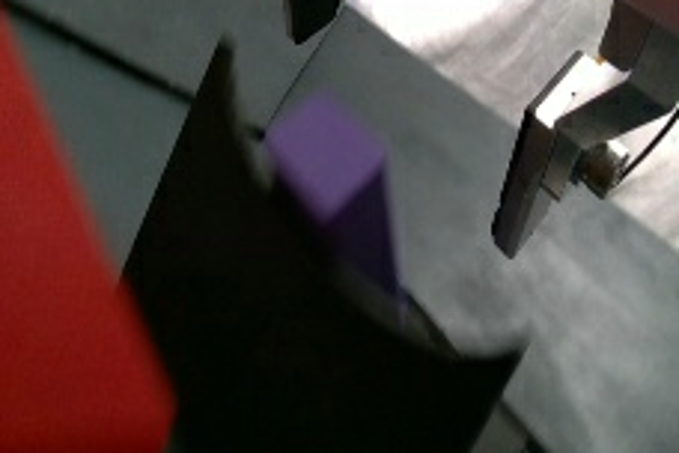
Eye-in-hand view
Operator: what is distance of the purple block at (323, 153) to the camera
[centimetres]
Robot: I'd estimate 12.3 cm.
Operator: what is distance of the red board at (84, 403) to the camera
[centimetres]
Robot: I'd estimate 5.4 cm.
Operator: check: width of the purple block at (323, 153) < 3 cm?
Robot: Yes
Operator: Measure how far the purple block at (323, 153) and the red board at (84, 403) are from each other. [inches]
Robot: My estimate is 3.0 in.
